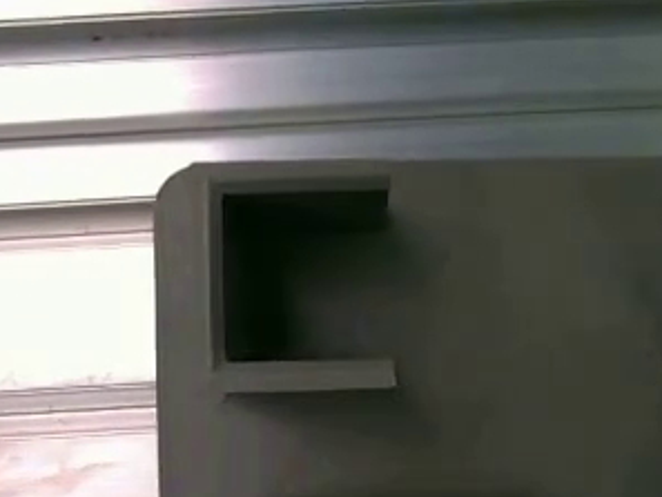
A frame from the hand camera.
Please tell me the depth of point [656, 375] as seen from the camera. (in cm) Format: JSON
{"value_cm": 18.0}
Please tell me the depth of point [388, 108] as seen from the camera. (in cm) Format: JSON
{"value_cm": 19.7}
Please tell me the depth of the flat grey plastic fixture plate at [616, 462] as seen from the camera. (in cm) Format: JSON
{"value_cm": 17.8}
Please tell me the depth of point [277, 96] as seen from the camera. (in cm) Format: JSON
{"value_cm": 19.8}
